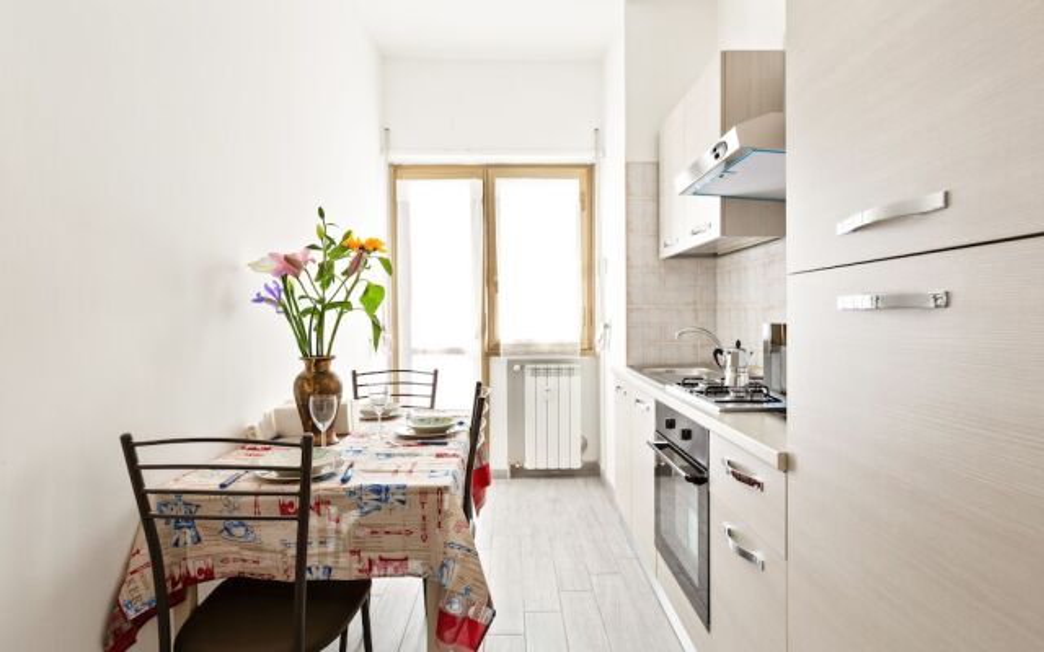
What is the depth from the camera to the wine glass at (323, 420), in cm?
178.2
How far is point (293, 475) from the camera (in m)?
1.46
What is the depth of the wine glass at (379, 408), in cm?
213.8
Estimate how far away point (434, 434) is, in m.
1.97
